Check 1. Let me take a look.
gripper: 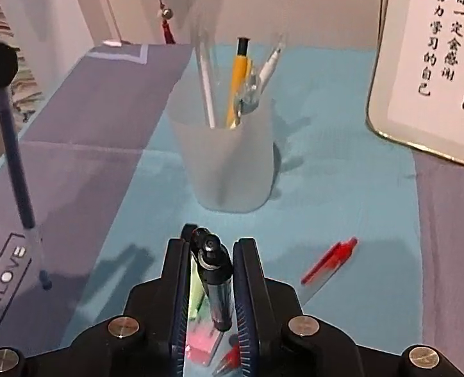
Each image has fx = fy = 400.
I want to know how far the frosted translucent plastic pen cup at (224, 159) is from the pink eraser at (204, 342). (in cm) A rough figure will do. 12 centimeters.
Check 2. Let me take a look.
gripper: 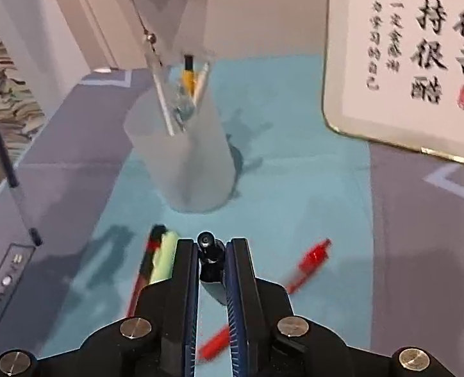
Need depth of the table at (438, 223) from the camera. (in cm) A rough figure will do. 29 centimeters.
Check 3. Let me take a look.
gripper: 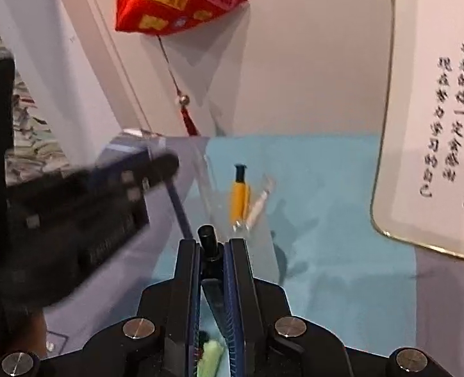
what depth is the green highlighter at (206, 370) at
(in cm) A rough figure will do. 30 centimeters.
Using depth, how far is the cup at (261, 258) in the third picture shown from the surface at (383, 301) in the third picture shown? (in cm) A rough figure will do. 12 centimeters.
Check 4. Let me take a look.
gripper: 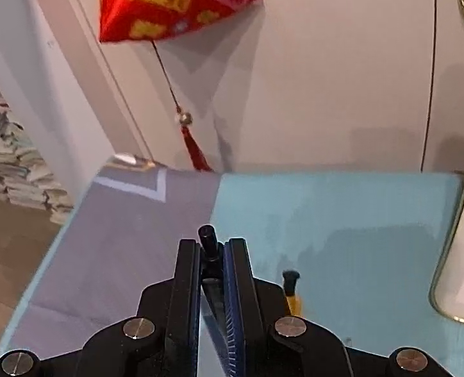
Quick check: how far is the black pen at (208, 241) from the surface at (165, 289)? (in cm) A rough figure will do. 3 centimeters.
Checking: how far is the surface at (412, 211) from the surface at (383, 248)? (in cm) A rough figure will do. 5 centimeters.
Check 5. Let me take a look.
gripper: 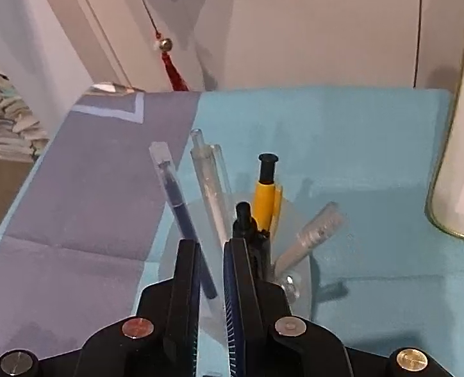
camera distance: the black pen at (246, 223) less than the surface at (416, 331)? Yes.
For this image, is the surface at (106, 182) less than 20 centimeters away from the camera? No.
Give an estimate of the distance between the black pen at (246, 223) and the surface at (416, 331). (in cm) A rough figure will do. 16 centimeters.
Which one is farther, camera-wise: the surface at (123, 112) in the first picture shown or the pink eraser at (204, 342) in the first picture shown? The surface at (123, 112) in the first picture shown.
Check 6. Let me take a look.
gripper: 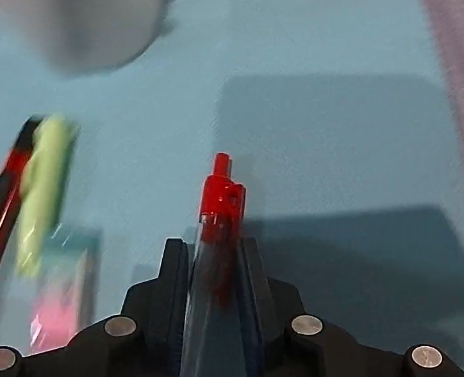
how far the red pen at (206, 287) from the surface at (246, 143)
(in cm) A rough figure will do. 5 centimeters.
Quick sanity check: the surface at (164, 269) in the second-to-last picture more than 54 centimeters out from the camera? No.
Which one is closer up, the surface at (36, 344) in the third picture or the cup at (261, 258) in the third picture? The surface at (36, 344) in the third picture.
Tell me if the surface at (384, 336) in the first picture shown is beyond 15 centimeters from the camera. Yes.
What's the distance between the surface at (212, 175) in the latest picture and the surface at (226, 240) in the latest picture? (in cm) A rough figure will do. 2 centimeters.
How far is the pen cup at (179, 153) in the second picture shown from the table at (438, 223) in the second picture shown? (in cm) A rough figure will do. 21 centimeters.
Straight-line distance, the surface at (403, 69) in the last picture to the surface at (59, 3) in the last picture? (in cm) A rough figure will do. 14 centimeters.
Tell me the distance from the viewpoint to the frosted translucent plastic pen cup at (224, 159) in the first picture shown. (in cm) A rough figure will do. 27 centimeters.
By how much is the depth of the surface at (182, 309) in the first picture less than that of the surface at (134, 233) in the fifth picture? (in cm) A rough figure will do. 23 centimeters.
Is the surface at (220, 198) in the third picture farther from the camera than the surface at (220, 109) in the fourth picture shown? No.
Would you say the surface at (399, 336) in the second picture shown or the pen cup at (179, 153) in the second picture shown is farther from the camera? The pen cup at (179, 153) in the second picture shown.
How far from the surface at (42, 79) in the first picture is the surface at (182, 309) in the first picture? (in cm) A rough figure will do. 93 centimeters.
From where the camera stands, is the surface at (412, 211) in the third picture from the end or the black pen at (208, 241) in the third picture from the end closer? The black pen at (208, 241) in the third picture from the end.
